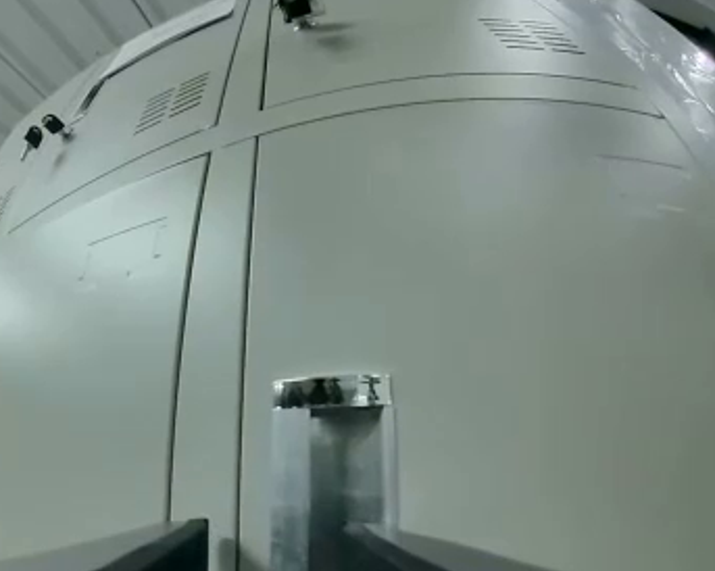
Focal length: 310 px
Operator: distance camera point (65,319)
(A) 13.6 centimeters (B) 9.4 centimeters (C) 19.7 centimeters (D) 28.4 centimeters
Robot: A
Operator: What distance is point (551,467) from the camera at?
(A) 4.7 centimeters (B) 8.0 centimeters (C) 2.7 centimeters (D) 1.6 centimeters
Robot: B
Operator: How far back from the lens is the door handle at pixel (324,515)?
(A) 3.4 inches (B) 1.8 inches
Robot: A
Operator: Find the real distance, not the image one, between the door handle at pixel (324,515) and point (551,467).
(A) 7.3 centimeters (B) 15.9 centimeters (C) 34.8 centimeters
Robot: A
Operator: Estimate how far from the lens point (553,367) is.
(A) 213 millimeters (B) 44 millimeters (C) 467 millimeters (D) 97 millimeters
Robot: D
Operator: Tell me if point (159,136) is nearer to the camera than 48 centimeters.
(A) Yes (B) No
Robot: A
